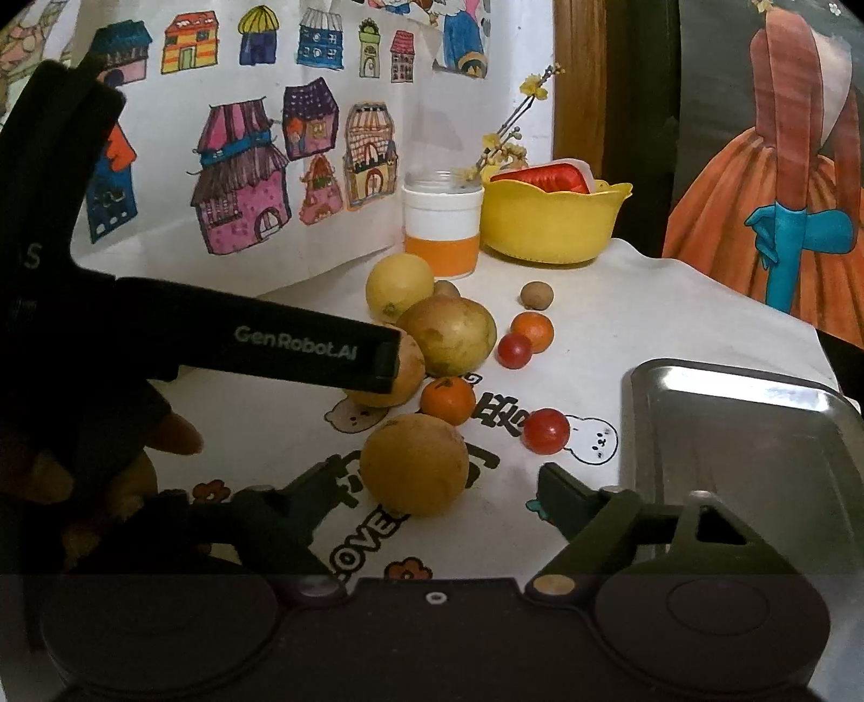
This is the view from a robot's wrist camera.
With scissors working up from the picture's bottom, which of the round brown fruit seen at (x=415, y=459) or the white-lidded orange jar do they reach first?
the round brown fruit
If a level laser beam moves upward across the image from its bottom, which of the round brown fruit seen at (x=415, y=459) or the white-lidded orange jar does it cross first?
the round brown fruit
If you ran a tape measure from the lens to each object, which of the round brown fruit seen at (x=415, y=459) or the white-lidded orange jar would give the smaller reading?
the round brown fruit
